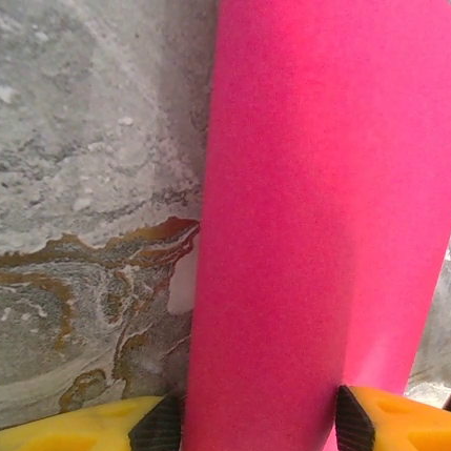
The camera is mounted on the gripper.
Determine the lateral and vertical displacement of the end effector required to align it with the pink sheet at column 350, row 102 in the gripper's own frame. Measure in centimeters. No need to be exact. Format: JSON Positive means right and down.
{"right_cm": 2, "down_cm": -6}

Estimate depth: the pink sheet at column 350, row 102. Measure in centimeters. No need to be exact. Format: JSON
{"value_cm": 7}

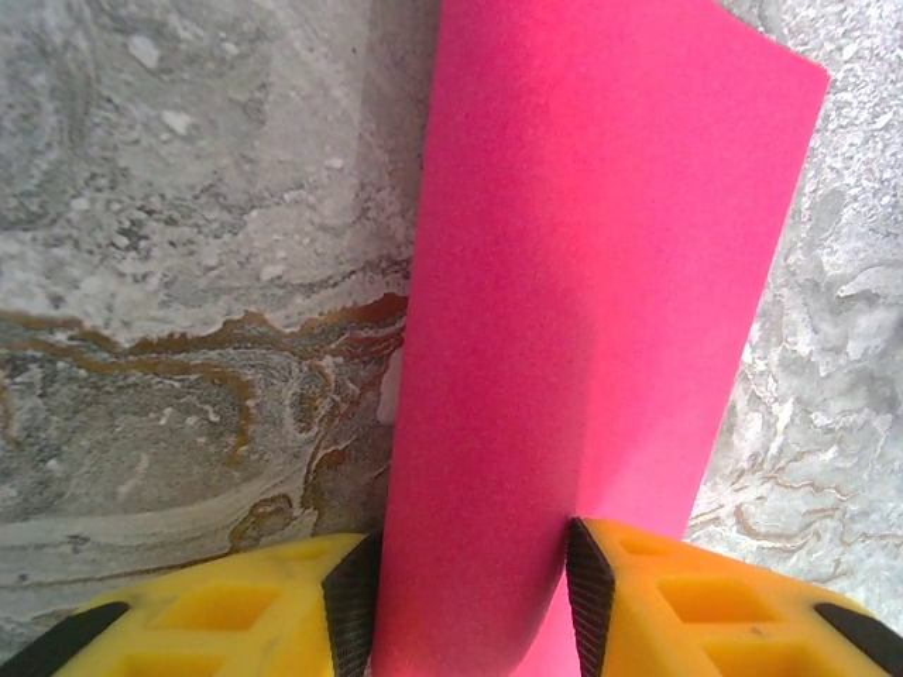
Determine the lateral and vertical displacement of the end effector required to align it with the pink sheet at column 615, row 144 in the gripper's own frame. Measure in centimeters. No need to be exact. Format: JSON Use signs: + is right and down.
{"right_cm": 2, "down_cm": -6}

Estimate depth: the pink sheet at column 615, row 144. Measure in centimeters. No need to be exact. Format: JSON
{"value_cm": 8}

